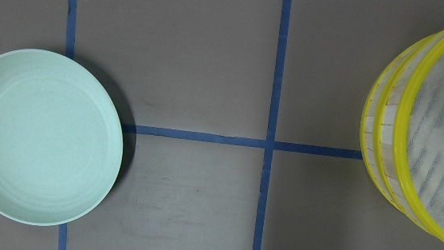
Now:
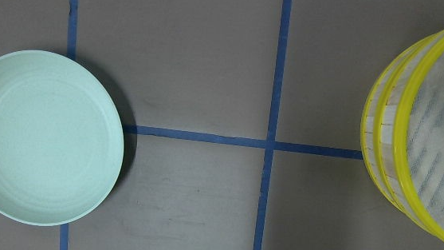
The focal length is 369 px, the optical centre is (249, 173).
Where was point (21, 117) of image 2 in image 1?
[19, 117]
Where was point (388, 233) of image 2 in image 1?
[388, 233]
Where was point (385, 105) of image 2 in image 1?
[385, 105]
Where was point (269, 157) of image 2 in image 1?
[268, 157]
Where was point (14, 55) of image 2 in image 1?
[13, 54]
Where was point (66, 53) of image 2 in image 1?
[65, 52]
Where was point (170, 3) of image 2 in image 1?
[170, 2]
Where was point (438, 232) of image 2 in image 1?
[438, 233]
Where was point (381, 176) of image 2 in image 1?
[381, 176]
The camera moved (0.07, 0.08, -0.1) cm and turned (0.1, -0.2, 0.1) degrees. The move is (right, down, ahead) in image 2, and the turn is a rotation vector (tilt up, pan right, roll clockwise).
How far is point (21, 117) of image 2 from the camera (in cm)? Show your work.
In image 1: (19, 117)
Lens distortion: small
Without the rotation = (19, 117) rotated by (-0.1, 0.2, -0.1) degrees = (21, 118)
Parallax in y = 118 - 117 = 1 px, too small to triangulate
Depth by eye ~ 44.1 cm
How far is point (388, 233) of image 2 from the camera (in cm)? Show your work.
In image 1: (388, 233)
Lens distortion: small
Without the rotation = (388, 233) rotated by (-0.1, 0.2, -0.1) degrees = (390, 233)
Parallax in x = 390 - 388 = 2 px, too small to triangulate
Depth by eye ~ 44.3 cm
